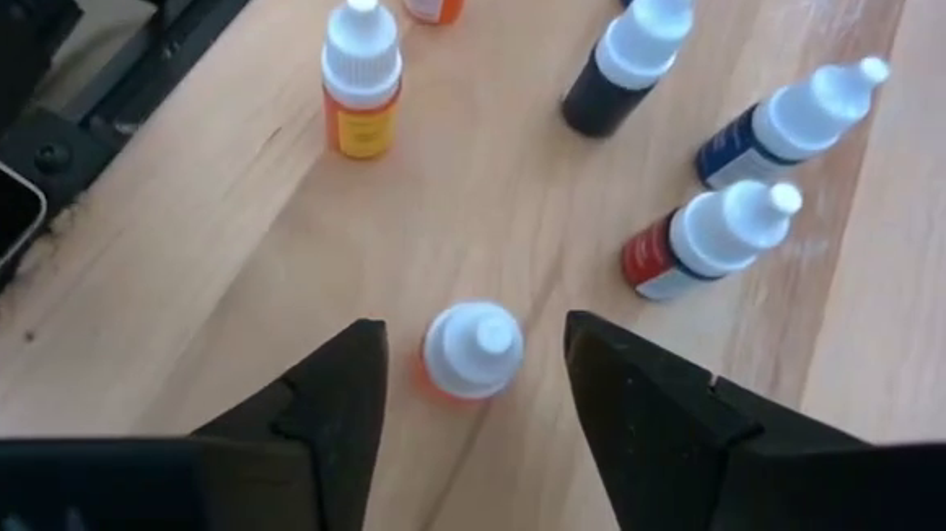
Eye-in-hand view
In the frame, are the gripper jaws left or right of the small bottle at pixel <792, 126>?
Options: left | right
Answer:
left
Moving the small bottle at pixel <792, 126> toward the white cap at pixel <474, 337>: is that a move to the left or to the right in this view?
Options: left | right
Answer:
left
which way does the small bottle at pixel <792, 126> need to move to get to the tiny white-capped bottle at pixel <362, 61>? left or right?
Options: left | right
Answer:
left
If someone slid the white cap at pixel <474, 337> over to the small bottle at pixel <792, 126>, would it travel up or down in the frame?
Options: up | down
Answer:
up
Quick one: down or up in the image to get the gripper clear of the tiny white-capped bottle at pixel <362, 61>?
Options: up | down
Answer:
down
